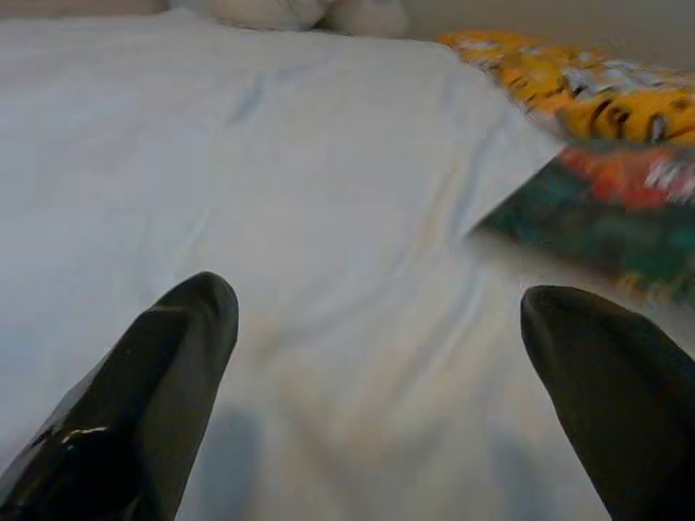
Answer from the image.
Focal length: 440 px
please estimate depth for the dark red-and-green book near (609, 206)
About 22.6 centimetres from the camera.
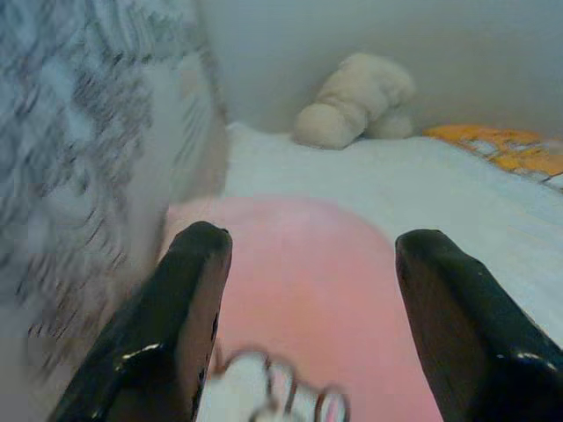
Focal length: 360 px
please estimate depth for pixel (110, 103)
About 24.3 centimetres from the camera.
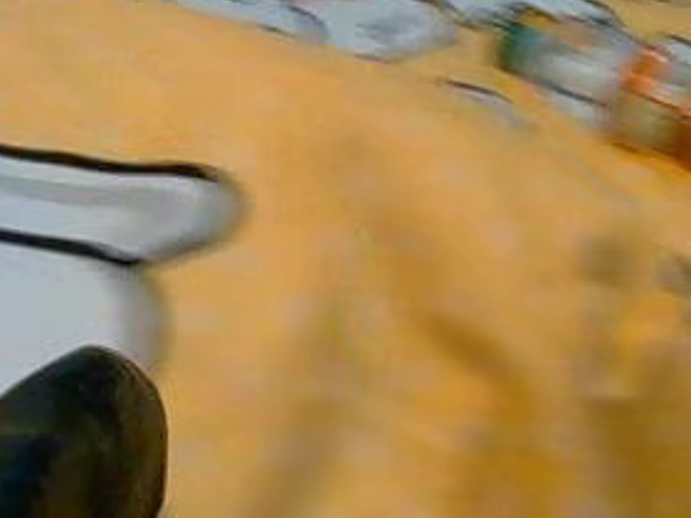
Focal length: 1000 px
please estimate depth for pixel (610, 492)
About 31.1 centimetres from the camera.
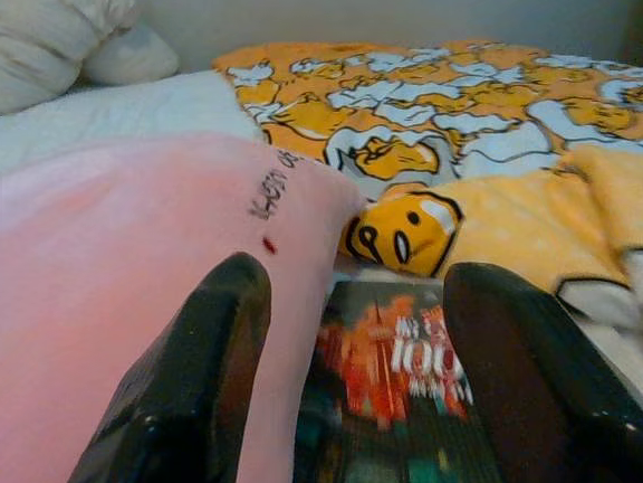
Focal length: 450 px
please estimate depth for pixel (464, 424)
About 24.4 centimetres from the camera.
